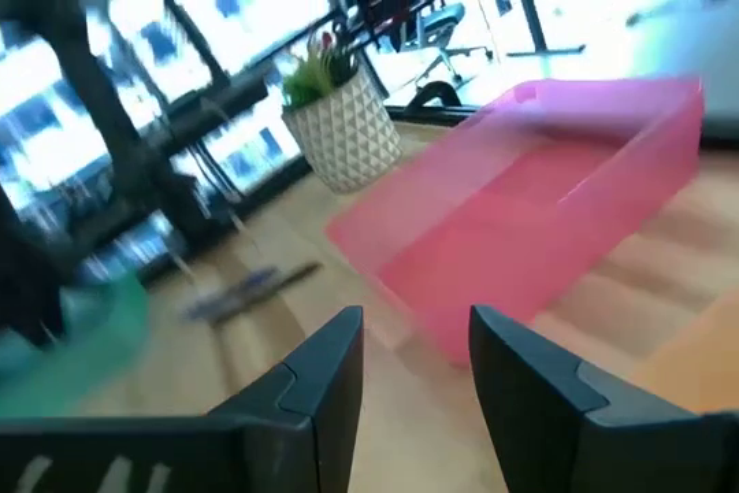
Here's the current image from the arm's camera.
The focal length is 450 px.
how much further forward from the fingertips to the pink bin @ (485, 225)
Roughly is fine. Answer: Around 29 centimetres forward.
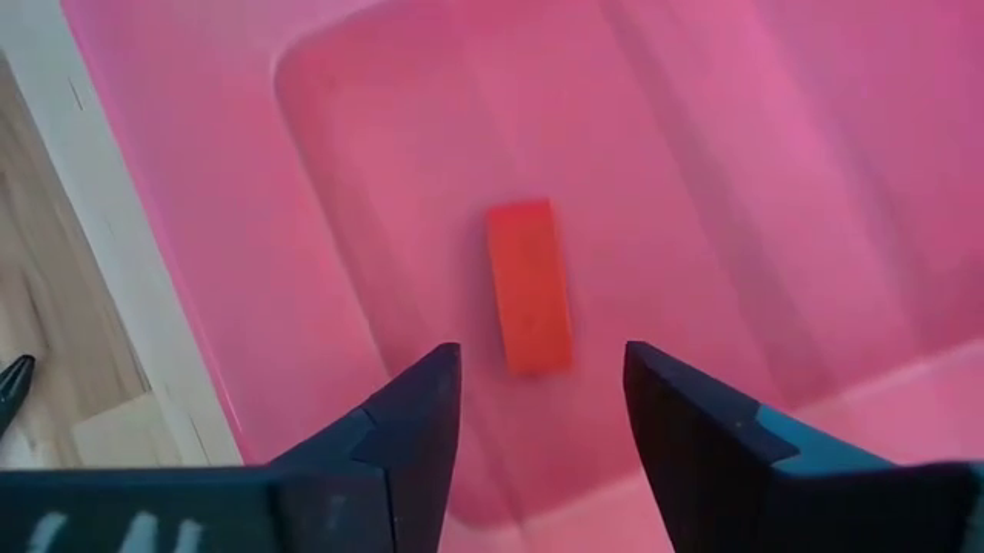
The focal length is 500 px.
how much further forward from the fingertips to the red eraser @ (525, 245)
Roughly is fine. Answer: Around 4 centimetres forward.
